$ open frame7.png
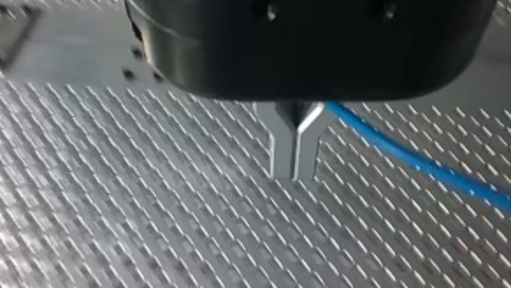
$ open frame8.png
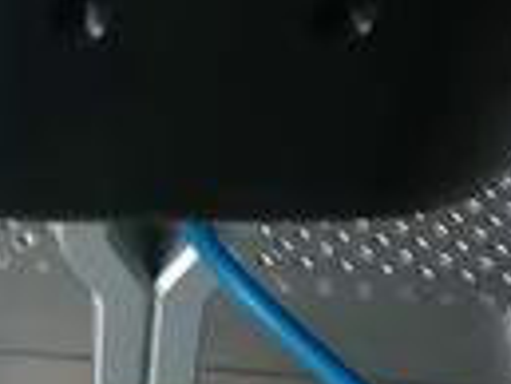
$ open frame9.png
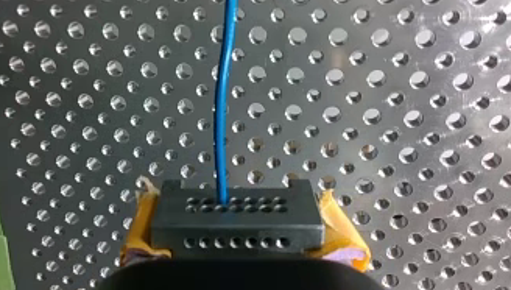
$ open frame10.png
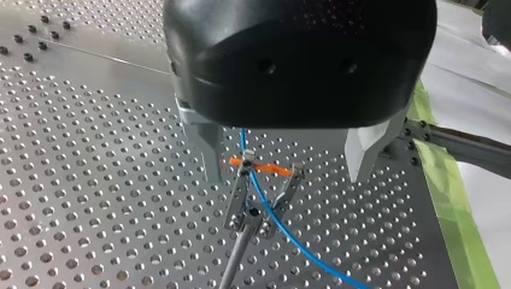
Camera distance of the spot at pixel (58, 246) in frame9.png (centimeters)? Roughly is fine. About 31 cm.
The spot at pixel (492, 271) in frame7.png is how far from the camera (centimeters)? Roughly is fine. About 38 cm.
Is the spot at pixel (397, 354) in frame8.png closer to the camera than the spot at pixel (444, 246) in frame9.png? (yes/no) No.
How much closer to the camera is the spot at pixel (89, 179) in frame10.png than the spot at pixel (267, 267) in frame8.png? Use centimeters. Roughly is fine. 26 cm.
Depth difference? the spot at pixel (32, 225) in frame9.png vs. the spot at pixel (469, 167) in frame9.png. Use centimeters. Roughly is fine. About 6 cm.
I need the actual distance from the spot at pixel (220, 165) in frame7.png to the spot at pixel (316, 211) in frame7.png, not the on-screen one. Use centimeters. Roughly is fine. About 9 cm.
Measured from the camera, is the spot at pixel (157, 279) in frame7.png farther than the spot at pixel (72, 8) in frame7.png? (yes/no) No.
